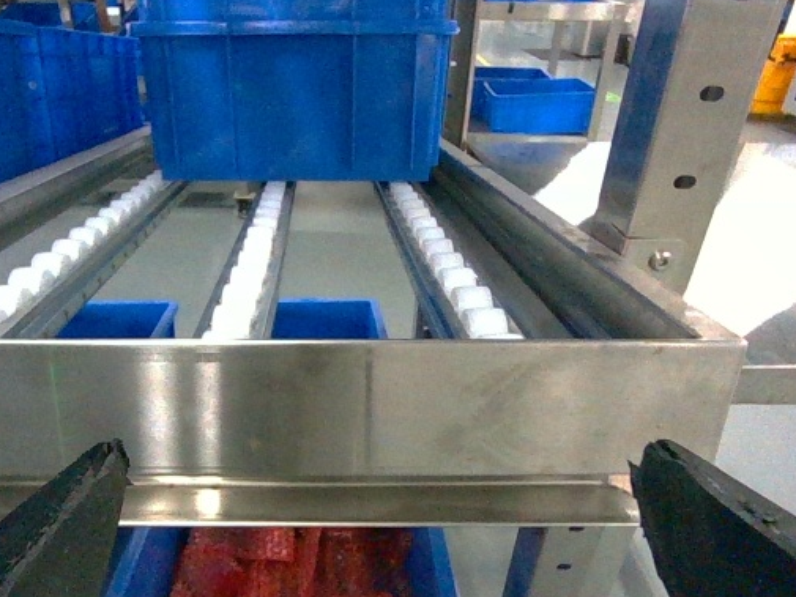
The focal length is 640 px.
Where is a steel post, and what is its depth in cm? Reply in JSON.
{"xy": [686, 98], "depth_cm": 33.4}
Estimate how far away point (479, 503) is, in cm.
30.0
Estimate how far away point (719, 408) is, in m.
0.27
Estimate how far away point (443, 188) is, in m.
0.72
